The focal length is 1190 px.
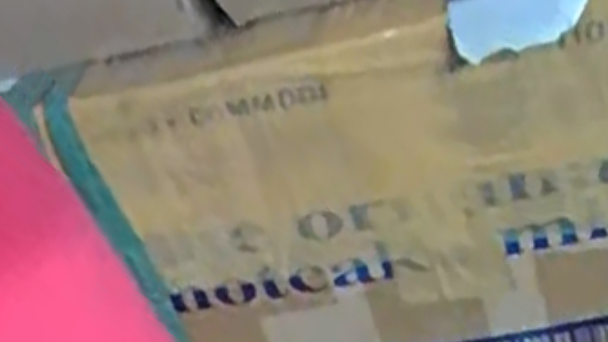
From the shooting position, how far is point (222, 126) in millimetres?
473

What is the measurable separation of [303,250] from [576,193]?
0.372ft

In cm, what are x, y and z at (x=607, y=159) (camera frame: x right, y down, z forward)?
(11.9, -0.5, 46.6)

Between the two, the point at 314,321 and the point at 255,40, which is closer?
the point at 255,40

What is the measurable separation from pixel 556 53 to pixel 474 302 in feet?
0.40

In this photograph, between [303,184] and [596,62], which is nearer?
[596,62]

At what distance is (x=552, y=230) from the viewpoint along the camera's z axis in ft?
1.54

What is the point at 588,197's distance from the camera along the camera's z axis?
18.14 inches

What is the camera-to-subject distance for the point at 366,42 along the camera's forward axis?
0.44 m

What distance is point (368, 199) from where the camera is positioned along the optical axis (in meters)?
0.47

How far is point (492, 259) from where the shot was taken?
1.582 feet

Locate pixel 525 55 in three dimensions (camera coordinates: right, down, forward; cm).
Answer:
(7.8, -4.1, 42.3)

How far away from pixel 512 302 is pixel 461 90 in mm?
101

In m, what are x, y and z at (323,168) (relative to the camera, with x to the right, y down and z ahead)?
(0.008, -0.001, 0.471)

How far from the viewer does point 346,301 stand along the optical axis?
505 mm

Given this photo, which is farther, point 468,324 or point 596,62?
point 468,324

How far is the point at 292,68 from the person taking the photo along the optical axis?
451 mm

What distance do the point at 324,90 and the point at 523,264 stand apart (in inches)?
4.31

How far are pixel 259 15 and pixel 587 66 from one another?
125 mm

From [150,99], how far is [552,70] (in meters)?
0.16

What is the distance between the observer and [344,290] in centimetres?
50.2
